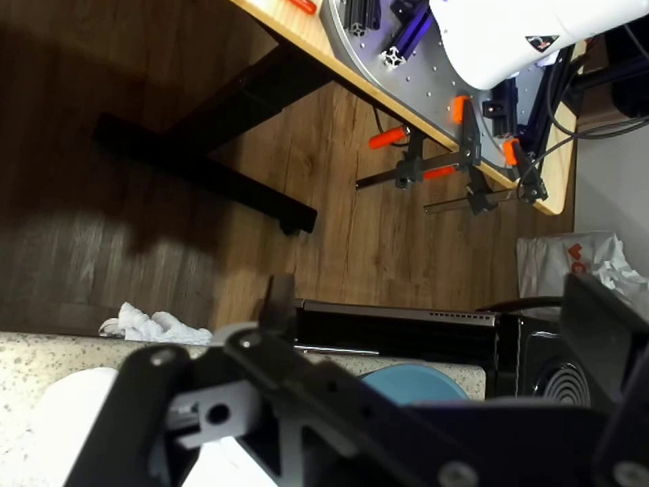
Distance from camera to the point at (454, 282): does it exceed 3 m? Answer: No
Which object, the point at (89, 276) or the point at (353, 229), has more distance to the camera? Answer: The point at (353, 229)
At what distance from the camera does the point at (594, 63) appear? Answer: 0.90 m
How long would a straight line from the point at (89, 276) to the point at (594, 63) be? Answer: 1.22 m
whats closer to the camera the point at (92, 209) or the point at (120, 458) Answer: The point at (120, 458)
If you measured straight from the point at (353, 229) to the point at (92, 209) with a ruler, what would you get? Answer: 0.85 m
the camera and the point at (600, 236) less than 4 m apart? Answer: Yes
